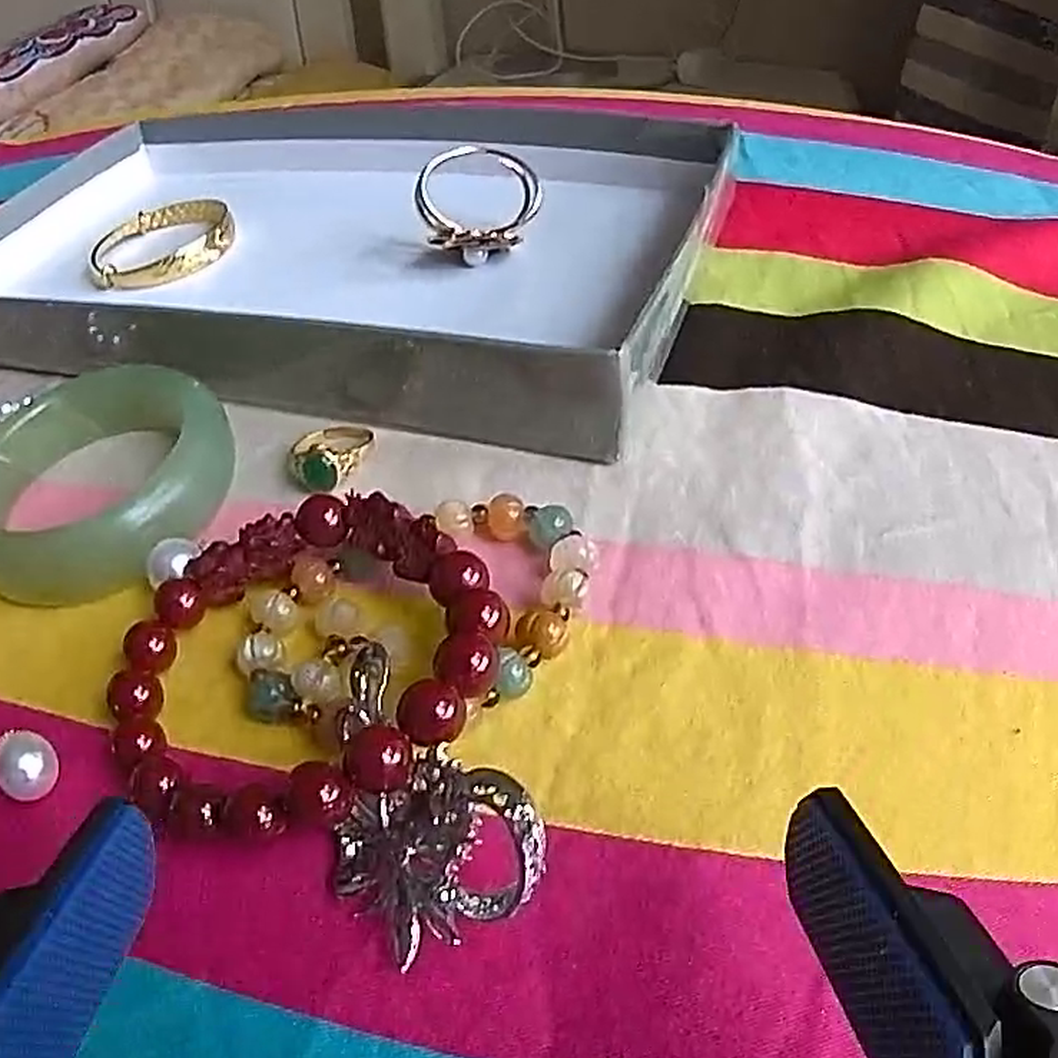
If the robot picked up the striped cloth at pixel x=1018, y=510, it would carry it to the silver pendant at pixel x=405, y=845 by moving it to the left in the frame.
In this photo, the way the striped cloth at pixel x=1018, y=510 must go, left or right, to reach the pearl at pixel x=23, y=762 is left.
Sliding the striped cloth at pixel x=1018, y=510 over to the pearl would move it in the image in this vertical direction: down.
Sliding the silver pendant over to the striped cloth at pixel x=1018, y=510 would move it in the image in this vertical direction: up.
